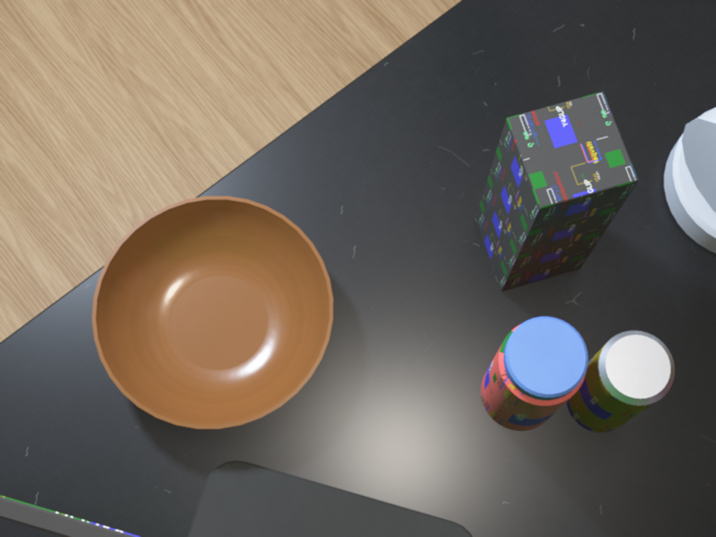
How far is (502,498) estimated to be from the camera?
2.910ft

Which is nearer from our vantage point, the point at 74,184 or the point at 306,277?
the point at 306,277

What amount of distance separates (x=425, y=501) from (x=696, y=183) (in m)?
0.34

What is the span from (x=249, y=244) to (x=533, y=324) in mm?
265

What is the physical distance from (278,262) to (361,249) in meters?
0.07

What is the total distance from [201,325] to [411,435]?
0.19m

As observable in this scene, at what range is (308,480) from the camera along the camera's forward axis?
2.893 feet

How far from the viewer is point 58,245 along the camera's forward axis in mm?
1783

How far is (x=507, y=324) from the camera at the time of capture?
3.045ft

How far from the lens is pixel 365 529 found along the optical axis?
0.87 metres

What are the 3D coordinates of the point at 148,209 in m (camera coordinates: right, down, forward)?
(-0.336, -0.095, 1.801)

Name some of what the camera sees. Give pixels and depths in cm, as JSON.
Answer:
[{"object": "jar", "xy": [534, 373], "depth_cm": 77.2}, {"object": "box", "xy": [553, 189], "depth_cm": 74.4}]

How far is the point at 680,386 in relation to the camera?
0.91 metres

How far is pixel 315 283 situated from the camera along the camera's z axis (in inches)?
35.56

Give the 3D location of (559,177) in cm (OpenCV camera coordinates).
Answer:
(13.4, -6.1, 74.6)

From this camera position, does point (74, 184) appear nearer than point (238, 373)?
No

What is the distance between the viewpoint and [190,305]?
0.93 metres

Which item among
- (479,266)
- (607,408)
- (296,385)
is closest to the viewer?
(607,408)
